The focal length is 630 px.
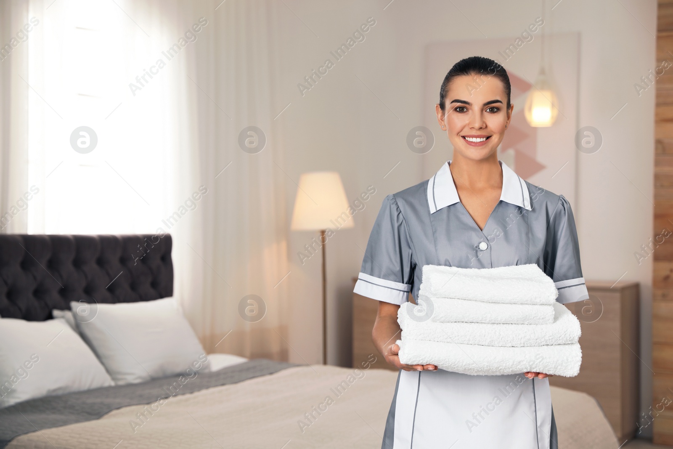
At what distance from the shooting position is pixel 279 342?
4023 millimetres

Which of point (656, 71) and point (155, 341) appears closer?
point (155, 341)

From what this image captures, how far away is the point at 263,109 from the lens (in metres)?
3.91

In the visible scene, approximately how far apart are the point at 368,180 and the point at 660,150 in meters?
2.05

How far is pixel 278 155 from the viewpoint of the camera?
13.3ft

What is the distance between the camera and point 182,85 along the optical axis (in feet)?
11.3

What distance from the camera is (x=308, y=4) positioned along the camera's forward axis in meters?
4.38

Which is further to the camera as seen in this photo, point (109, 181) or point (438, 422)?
point (109, 181)

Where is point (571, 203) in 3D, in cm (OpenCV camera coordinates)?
(155, -14, 412)

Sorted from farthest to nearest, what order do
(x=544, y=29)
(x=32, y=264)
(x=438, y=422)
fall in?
(x=544, y=29) > (x=32, y=264) > (x=438, y=422)

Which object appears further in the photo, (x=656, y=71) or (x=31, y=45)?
(x=656, y=71)

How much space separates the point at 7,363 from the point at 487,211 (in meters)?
1.90

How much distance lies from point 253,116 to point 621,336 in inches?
98.8

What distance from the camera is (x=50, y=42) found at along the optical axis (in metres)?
2.84

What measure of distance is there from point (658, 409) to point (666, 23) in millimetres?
2297

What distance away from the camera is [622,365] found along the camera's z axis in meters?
3.59

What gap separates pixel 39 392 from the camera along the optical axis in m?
2.30

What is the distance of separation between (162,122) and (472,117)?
255 centimetres

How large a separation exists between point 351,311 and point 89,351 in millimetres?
2474

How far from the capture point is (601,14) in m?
4.10

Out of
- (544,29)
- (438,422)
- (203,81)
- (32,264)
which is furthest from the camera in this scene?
(544,29)

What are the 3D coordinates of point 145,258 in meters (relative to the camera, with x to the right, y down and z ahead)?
(-0.97, 0.17, 3.19)

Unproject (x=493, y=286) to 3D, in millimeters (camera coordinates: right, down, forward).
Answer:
(253, 101, 1015)
